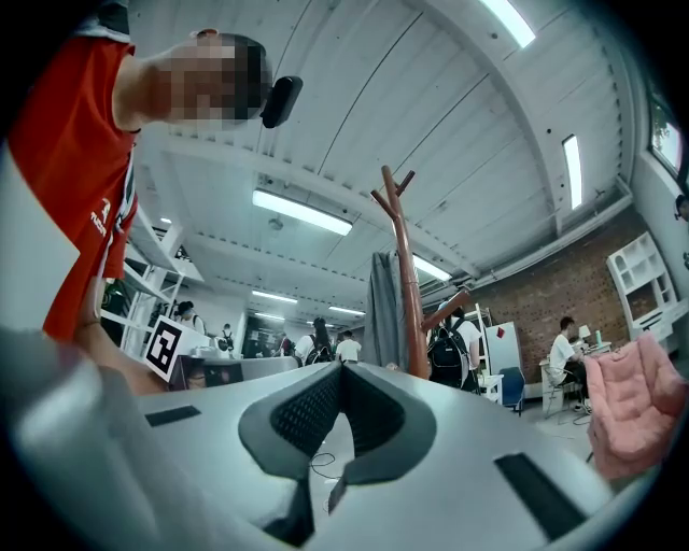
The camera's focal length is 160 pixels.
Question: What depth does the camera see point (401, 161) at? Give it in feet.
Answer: 4.7 ft

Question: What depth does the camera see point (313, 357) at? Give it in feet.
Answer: 4.9 ft

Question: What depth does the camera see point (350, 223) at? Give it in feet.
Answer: 6.0 ft

